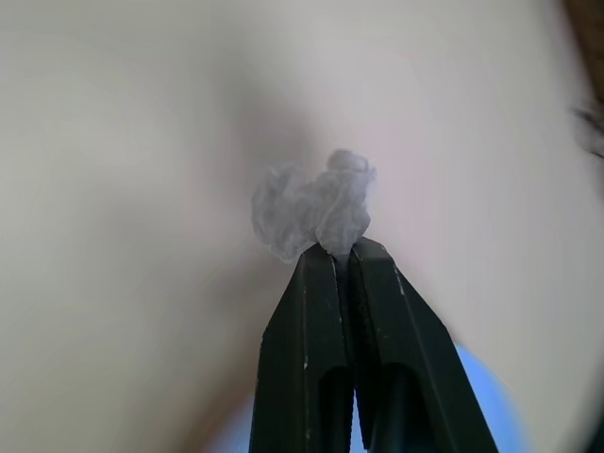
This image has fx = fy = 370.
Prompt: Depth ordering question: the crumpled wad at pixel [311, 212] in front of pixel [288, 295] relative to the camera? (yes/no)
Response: no

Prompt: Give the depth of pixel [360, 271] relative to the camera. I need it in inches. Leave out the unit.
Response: 2.9

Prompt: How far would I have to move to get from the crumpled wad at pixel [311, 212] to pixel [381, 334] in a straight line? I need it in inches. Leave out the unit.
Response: 1.6

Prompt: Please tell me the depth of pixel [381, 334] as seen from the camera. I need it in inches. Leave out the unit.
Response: 2.4

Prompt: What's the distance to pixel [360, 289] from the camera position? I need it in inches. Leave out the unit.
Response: 2.8

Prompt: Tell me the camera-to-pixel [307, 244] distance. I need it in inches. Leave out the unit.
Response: 3.7

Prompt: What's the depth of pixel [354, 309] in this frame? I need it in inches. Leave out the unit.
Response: 2.8

